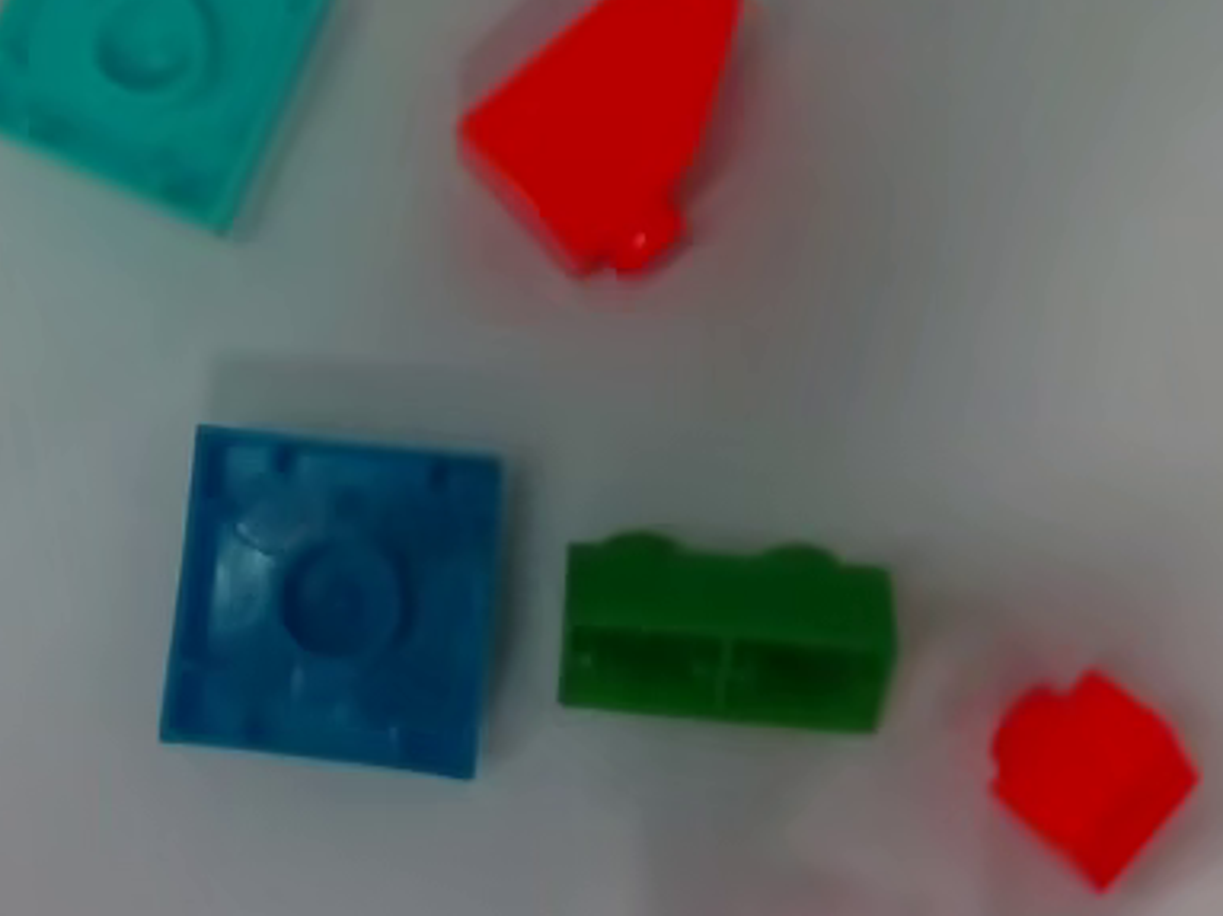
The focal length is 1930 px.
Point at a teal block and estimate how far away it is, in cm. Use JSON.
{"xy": [148, 39], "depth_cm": 20.7}
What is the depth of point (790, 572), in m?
0.190
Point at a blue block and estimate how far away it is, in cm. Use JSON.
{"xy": [336, 601], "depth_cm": 19.4}
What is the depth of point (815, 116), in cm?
21.0
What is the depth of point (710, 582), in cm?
18.9
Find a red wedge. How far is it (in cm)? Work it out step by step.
Location: (611, 110)
Opposite edges: (526, 225), (743, 8)
Apparent size = √((743 − 526)² + (225 − 8)²) = 307 px
Real size ≈ 3.1 cm
Distance = focal length × real size ÷ apparent size = 1930 × 3.1 ÷ 307 = 19.5 cm
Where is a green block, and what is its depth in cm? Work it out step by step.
Location: (729, 633)
Opposite edges: (565, 614), (895, 646)
Apparent size = √((895 − 565)² + (646 − 614)²) = 332 px
Real size ≈ 3.1 cm
Distance = focal length × real size ÷ apparent size = 1930 × 3.1 ÷ 332 = 18.0 cm
